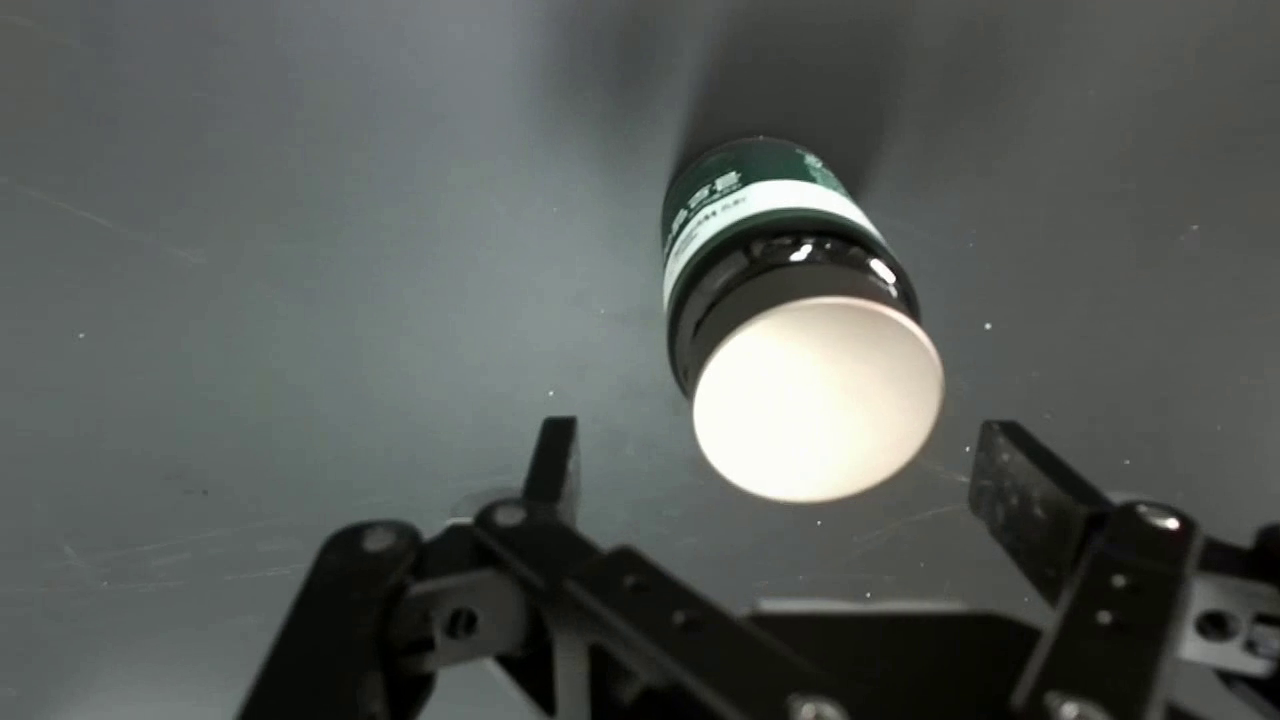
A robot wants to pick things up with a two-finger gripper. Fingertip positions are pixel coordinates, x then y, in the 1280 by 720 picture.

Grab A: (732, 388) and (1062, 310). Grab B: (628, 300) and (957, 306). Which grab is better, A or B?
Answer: B

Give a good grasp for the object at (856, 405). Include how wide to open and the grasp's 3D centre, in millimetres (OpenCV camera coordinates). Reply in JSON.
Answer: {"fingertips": [[635, 382], [955, 278]], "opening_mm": 88, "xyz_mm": [38, -8, 195]}

